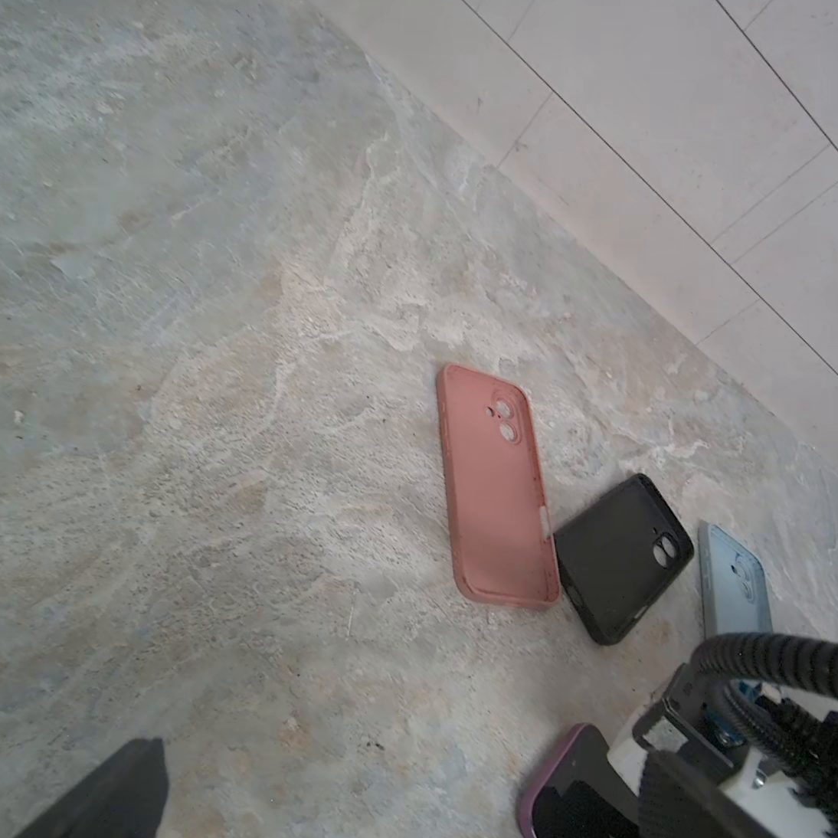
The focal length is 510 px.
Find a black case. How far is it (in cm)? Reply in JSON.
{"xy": [615, 580], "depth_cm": 35.4}
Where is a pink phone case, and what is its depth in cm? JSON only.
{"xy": [502, 545], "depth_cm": 31.0}
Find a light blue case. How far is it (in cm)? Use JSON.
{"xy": [732, 577], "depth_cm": 43.8}
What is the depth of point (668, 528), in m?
0.415
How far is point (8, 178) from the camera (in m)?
0.240
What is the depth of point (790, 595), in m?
0.489
